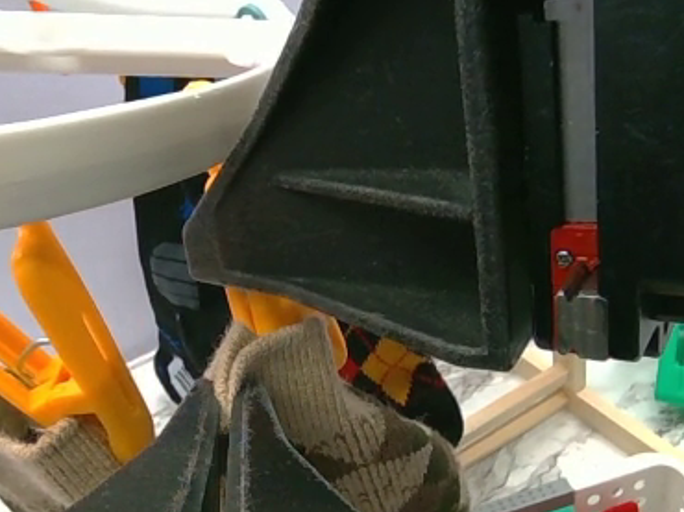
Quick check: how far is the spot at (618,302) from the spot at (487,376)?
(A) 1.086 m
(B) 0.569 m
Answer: B
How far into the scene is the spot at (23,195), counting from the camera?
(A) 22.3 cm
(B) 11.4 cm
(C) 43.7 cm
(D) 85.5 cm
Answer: B
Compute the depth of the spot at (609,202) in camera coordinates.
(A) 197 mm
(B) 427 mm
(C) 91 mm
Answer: C
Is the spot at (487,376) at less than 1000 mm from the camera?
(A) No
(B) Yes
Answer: B
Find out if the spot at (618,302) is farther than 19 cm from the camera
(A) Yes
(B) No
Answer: B
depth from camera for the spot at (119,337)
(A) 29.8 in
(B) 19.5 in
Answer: A
